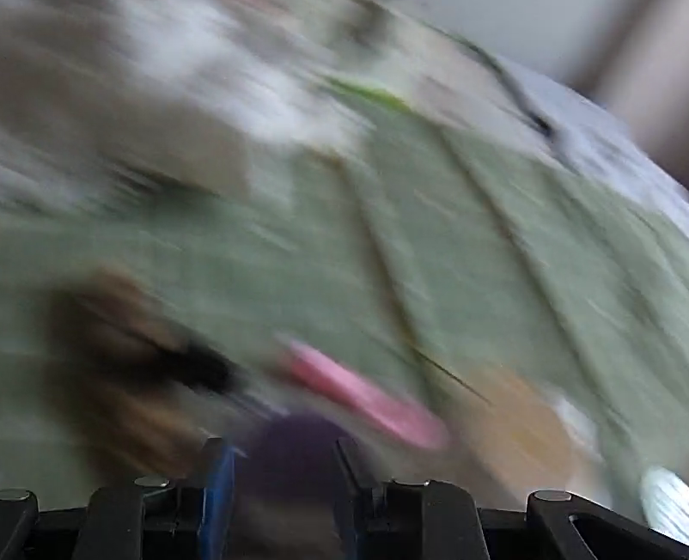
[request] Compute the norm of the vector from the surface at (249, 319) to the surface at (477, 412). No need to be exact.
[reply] 6 inches
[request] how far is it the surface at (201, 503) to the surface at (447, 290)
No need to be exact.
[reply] 17 inches
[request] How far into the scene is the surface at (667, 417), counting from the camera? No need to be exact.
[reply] 22 inches
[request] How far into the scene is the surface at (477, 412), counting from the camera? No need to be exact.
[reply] 11 inches
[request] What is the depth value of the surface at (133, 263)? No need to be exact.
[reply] 15 inches
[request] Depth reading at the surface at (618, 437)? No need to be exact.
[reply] 19 inches
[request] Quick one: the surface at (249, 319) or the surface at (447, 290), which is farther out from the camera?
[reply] the surface at (447, 290)
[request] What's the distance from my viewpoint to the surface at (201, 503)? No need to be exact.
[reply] 4 inches
